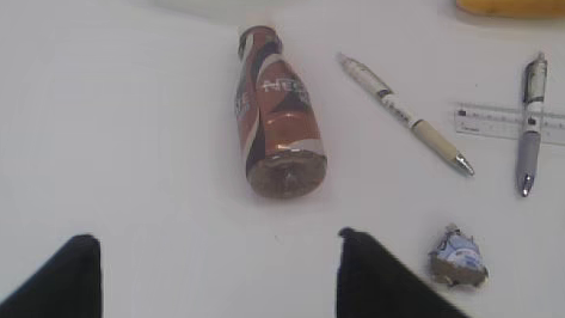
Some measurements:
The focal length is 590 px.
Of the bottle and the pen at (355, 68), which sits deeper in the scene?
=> the pen
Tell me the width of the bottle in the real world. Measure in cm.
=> ~5.4 centimetres
